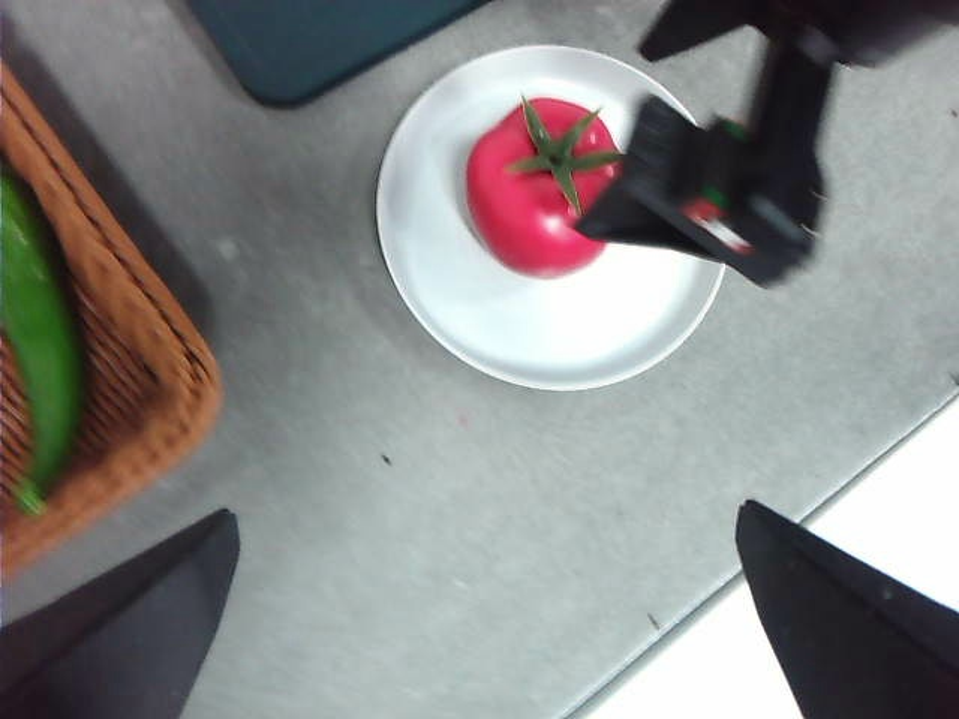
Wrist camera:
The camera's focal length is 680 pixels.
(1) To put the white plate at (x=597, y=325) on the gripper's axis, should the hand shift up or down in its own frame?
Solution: down
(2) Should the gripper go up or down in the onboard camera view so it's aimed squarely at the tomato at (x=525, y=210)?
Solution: up
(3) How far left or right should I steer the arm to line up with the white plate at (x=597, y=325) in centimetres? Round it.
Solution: right: 6
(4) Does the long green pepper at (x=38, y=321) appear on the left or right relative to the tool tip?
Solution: left
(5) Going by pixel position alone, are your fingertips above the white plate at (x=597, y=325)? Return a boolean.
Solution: False
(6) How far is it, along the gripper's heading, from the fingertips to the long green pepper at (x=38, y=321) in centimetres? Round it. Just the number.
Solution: 19
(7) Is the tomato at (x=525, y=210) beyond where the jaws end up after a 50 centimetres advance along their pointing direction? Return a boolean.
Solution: False
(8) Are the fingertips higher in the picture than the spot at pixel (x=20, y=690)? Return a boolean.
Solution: True
